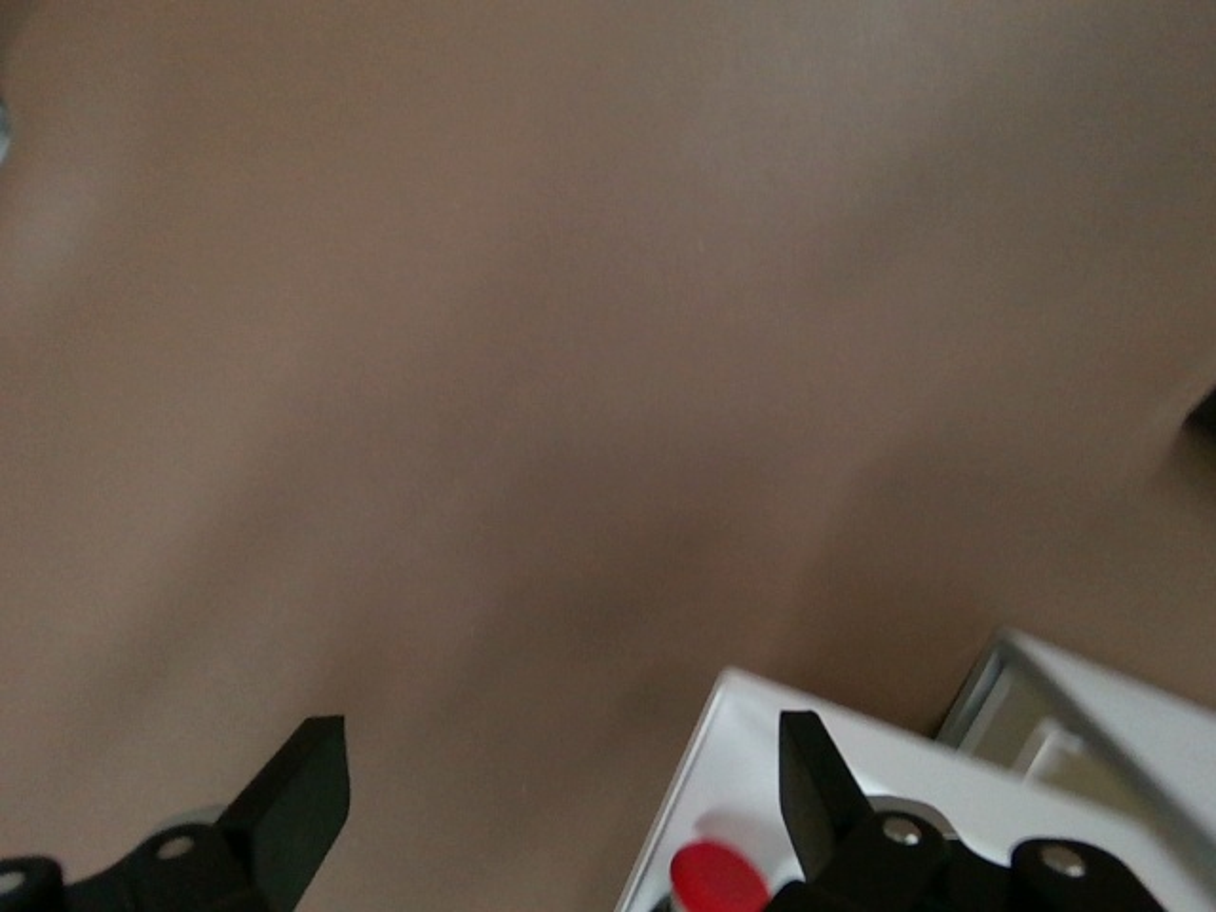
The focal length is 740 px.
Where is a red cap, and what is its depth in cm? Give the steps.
Location: (715, 878)
Opposite edges: (671, 875), (760, 875)
Apparent size = 760 - 671 = 89 px
Physical size ≈ 3.0 cm
Distance from the camera = focal length * physical size / apparent size = 740 * 3.0 / 89 = 24.9 cm
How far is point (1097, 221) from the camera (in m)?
0.352
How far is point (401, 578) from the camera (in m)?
0.439
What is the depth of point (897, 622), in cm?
41.2
